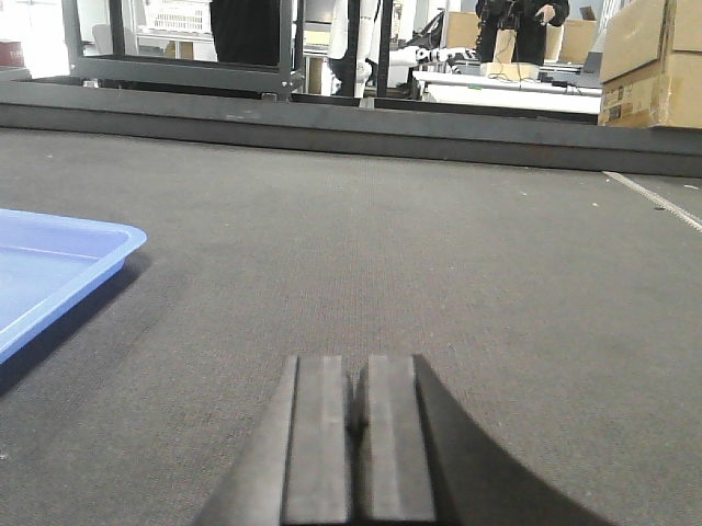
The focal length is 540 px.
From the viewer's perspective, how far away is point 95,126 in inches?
40.44

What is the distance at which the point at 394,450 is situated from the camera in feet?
0.277

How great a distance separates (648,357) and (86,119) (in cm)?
99.5

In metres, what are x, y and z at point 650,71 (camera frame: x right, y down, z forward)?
(0.528, -0.306, 0.961)

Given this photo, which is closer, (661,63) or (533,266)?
(533,266)

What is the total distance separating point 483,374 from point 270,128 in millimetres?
735

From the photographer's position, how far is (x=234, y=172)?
0.836 m

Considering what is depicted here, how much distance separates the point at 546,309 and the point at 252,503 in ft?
1.422

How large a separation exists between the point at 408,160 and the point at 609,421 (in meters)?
0.711

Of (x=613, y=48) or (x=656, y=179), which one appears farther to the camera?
(x=613, y=48)

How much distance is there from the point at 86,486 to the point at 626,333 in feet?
1.283

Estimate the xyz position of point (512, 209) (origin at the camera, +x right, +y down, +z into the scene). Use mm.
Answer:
(215, -47, 719)

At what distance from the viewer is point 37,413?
31.1 cm

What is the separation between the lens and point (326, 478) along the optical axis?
0.077 meters

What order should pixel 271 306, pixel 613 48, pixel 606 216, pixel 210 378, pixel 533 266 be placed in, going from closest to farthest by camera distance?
pixel 210 378, pixel 271 306, pixel 533 266, pixel 606 216, pixel 613 48

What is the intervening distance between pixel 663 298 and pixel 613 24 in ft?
2.899

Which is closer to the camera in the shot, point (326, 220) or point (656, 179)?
point (326, 220)

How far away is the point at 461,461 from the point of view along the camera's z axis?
0.256 ft

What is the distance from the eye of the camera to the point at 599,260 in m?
0.571

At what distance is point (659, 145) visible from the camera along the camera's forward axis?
0.945m

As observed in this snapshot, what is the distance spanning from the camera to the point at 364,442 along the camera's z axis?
0.290ft

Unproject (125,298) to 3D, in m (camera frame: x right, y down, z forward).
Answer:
(-0.183, 0.044, 0.444)

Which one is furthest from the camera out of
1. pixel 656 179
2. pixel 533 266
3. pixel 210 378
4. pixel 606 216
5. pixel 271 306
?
pixel 656 179
